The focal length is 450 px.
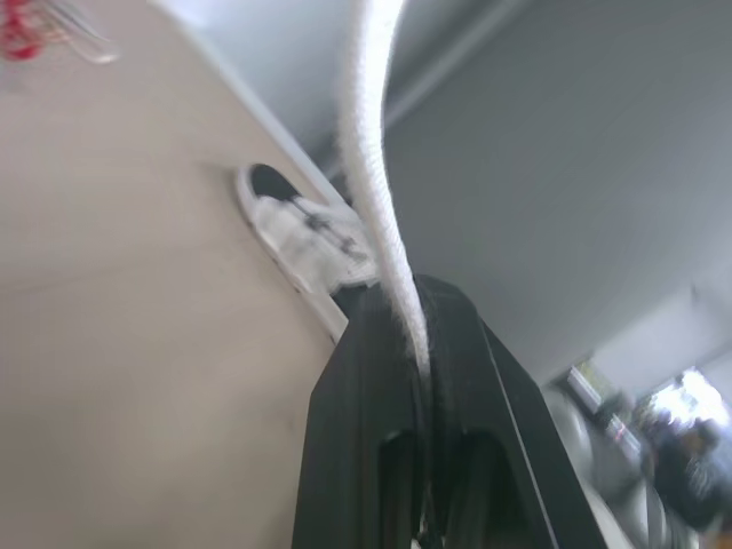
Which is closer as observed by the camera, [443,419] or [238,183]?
[443,419]

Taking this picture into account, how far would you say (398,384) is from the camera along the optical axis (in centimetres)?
6.2

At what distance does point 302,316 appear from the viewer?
15.70 inches

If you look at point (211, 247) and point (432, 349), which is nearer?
point (432, 349)

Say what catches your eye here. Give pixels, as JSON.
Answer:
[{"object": "strap", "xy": [374, 148]}]

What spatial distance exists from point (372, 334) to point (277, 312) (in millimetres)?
312

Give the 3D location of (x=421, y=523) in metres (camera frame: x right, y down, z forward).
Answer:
(0.008, 0.037, 0.066)

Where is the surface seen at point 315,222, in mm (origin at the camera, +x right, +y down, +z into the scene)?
(-48, -45, 405)

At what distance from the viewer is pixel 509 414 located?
0.060 metres

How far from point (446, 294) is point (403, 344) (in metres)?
0.013

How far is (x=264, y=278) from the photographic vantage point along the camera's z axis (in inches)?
15.56

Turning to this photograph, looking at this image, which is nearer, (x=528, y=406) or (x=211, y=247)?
(x=528, y=406)

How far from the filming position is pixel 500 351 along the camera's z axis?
2.64 inches

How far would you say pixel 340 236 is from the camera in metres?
0.404

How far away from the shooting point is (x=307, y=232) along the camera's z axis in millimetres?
399

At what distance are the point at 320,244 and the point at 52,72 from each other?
25.5 centimetres

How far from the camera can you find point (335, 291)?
1.296 feet

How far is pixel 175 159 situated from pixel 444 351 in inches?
16.75
